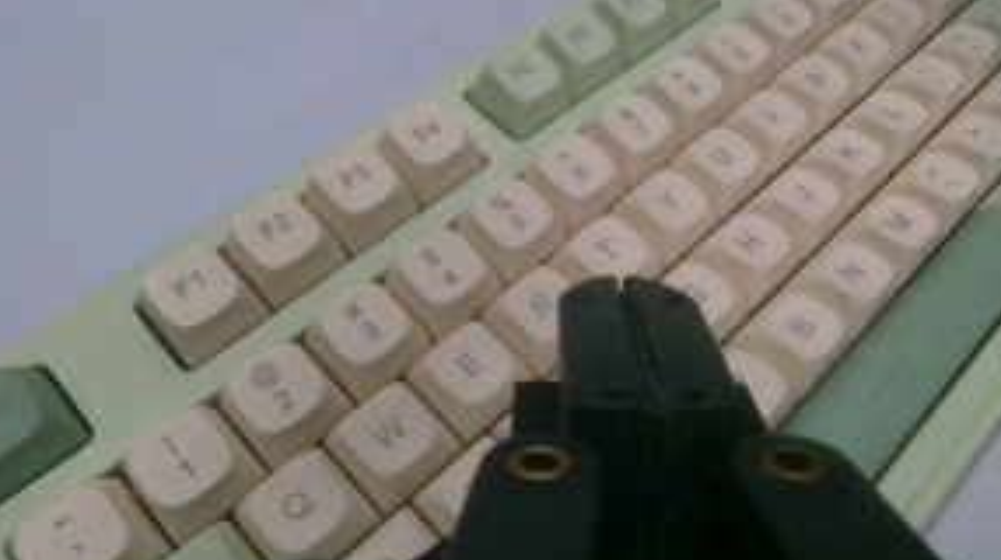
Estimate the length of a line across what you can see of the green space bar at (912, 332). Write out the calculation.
Real span ≈ 1.8 cm
Edge pixels: (886, 309), (956, 372)
Apparent span = √((956 − 886)² + (372 − 309)²) = 94 px
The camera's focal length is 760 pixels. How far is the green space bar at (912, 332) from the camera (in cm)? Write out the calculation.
Depth = focal length × real span / apparent span = 760 × 1.8 / 94 = 14.6 cm
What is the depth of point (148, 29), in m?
0.24
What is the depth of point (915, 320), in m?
0.15
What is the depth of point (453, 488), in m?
0.13
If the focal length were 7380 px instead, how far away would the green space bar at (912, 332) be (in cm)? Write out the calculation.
Depth = focal length × real span / apparent span = 7380 × 1.8 / 94 = 141.3 cm
